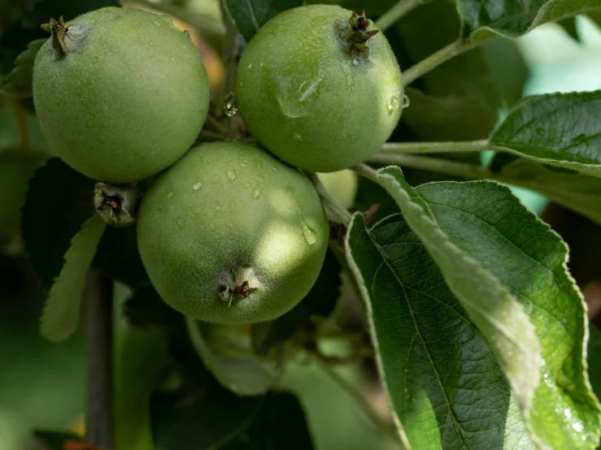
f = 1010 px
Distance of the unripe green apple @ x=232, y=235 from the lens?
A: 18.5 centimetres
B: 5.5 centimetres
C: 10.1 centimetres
A
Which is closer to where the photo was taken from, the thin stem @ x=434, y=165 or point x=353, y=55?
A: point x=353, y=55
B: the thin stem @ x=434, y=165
A
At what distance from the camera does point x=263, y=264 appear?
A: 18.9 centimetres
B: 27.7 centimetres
A
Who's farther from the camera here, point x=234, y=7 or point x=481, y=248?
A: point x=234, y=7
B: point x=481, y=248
A
